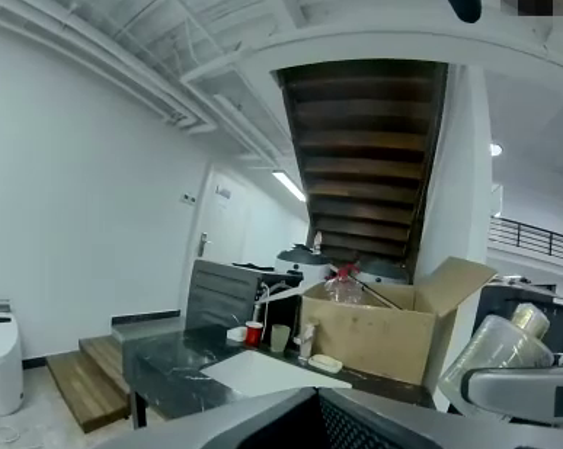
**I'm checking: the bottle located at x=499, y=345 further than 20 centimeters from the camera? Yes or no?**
No

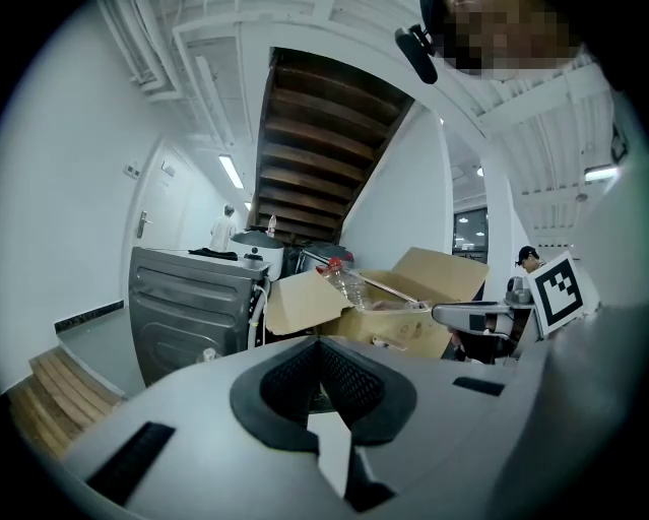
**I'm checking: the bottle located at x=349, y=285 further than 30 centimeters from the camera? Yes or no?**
Yes

